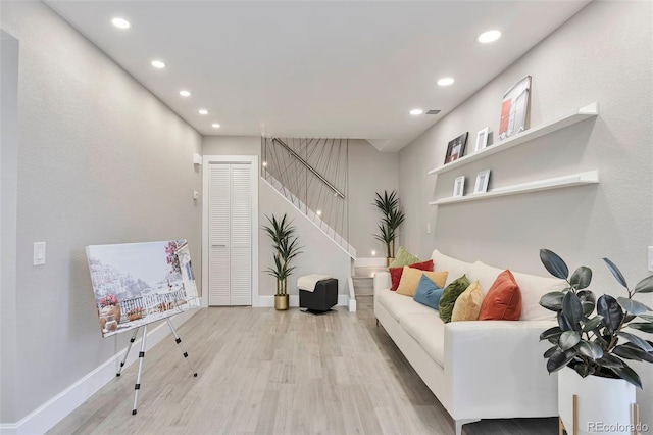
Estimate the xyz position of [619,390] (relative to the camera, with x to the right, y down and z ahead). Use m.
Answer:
(1.36, 0.80, 1.58)

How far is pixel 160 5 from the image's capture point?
2207 mm

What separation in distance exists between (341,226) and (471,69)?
4.26 meters

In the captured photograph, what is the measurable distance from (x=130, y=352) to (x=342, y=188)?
4703 mm

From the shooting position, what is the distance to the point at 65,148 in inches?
97.0

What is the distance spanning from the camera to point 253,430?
2.21 meters

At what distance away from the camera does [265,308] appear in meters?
5.43

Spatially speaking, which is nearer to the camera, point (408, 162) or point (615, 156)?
point (615, 156)

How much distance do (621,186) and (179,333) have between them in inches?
177

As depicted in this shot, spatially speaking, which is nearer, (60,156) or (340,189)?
(60,156)

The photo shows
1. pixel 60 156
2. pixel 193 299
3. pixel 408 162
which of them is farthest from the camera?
pixel 408 162

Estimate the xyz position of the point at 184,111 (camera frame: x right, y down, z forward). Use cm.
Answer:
(-181, -134, 434)

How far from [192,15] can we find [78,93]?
1104 millimetres

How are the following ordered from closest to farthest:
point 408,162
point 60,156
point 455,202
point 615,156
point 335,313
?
point 615,156 < point 60,156 < point 455,202 < point 335,313 < point 408,162

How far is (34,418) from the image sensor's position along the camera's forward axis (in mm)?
2121

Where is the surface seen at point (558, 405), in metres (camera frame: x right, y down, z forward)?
(1.33, 1.08, 1.95)

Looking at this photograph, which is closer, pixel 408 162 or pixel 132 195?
pixel 132 195

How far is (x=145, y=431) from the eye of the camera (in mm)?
2197

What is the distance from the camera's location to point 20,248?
2.05 m

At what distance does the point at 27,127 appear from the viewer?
211 cm

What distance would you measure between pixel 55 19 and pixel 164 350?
306 centimetres

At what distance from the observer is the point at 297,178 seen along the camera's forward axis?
22.9 ft

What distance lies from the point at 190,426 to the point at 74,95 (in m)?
2.51
